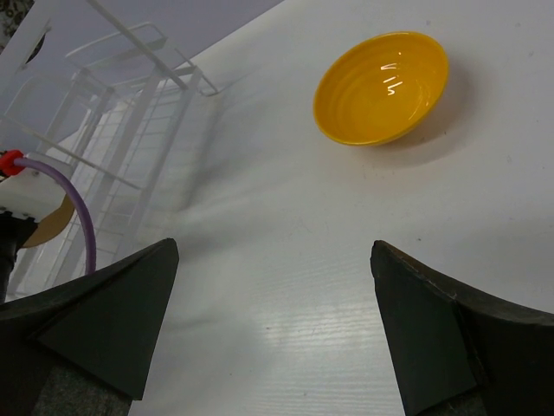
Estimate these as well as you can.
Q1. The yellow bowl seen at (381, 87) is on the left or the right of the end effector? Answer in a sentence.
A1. The yellow bowl lies to the gripper's right.

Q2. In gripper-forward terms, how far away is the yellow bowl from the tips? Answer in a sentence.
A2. Only counting the approach direction, the yellow bowl is forward of the fingertip plane by 24.1 cm.

